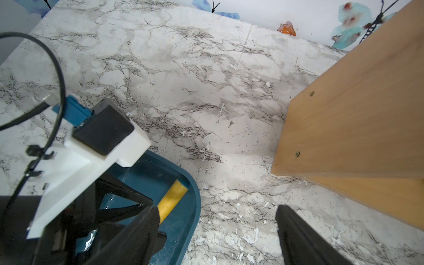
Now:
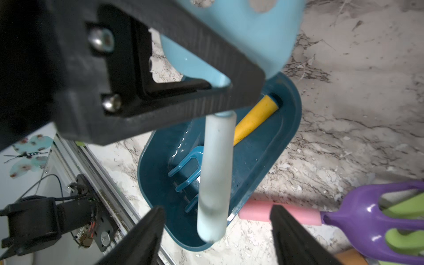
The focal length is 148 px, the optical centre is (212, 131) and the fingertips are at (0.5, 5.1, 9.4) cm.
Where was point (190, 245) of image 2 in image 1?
out of view
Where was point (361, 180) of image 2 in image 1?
[252, 236]
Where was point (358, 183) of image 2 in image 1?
[250, 239]
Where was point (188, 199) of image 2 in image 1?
out of view
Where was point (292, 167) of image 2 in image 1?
[207, 240]
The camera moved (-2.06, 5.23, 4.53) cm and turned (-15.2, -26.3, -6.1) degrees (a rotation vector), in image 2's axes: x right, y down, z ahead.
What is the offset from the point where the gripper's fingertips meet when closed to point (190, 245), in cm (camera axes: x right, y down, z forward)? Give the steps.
Same point in image 1: out of view, so can't triangulate
Depth ≈ 19.2 cm
Right of the camera ≈ -3.0 cm
Down from the camera ≈ 13.8 cm
Offset = (right, down, depth) − fingertips = (-3.0, 13.8, 19.2) − (0.5, 5.1, 9.4) = (-3.5, 8.7, 9.8) cm
Between the fingers? no
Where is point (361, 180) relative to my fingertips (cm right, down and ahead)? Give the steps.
Same point in image 1: (252, 236)
Lens distortion: small
Corrected for the turn = (252, 236) rotated by (15.2, 26.3, 6.1) degrees = (316, 209)
Parallax in x = 316 − 361 = -45 px
Pixels from centre = 316 − 212 = 104 px
Depth = (focal length × move right − pixels from centre × move ahead) ÷ parallax = (148 × (-2.06) − 104 × 4.53) ÷ (-45) = (-304.88 − 471.12) ÷ (-45) = -776 ÷ (-45) = 17.2 cm
Right of the camera ≈ 17.3 cm
Down from the camera ≈ 5.4 cm
Offset = (right, down, depth) − fingertips = (17.3, 5.4, 17.2) − (0.5, 5.1, 9.4) = (16.8, 0.3, 7.8) cm
Between the fingers? no
